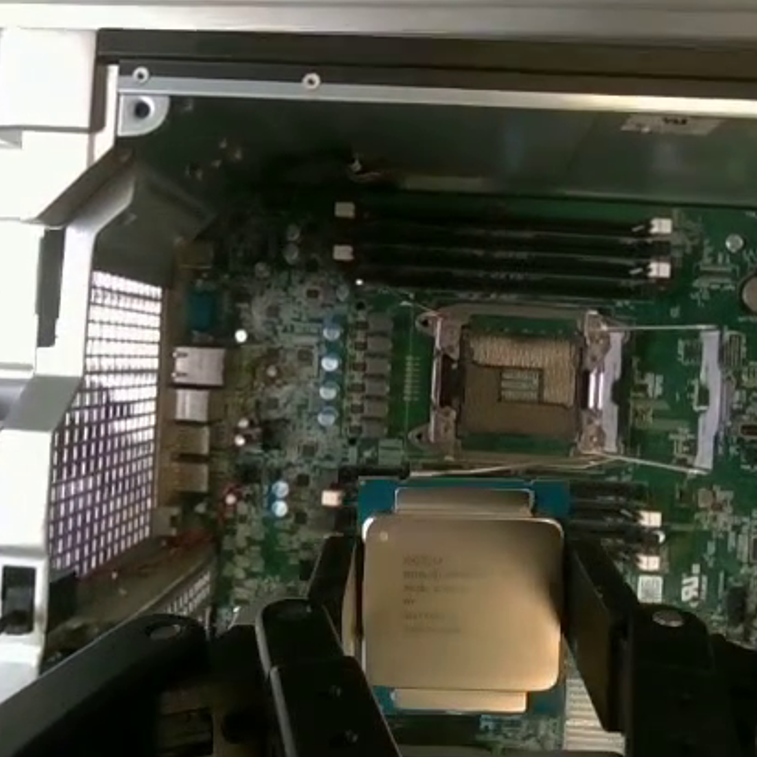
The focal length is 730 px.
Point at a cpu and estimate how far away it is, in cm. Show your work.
Location: (462, 612)
Opposite edges: (455, 710), (461, 480)
Size in the image = √((461 − 455)² + (710 − 480)²) = 230 px
Real size ≈ 4.3 cm
Depth = focal length × real size ÷ size in the image = 730 × 4.3 ÷ 230 = 13.6 cm
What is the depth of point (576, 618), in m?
0.129
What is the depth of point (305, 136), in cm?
27.3
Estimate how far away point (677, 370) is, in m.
0.350
